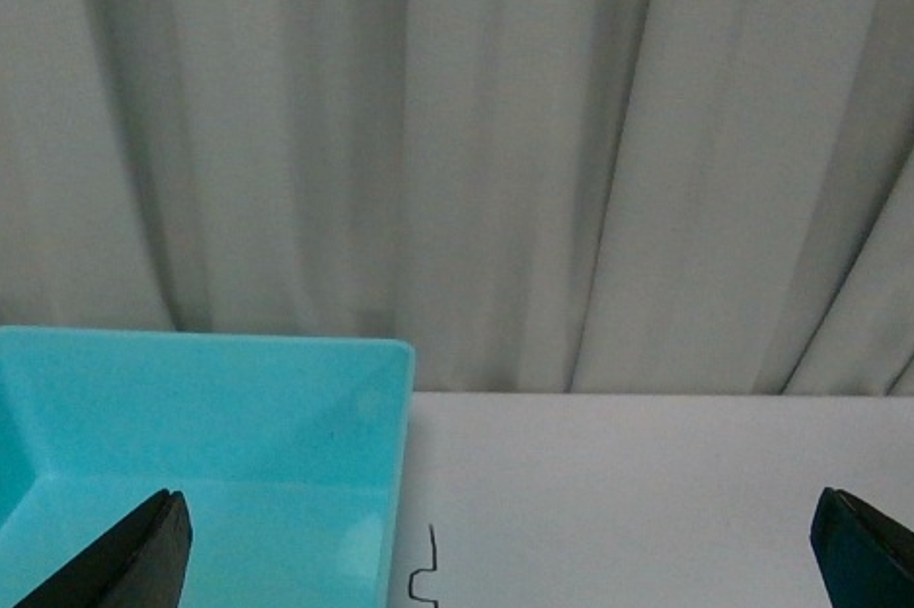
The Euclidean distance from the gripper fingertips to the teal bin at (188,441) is 38.7 centimetres.
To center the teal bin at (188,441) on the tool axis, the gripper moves 14.4 centimetres left and 21.5 centimetres down.
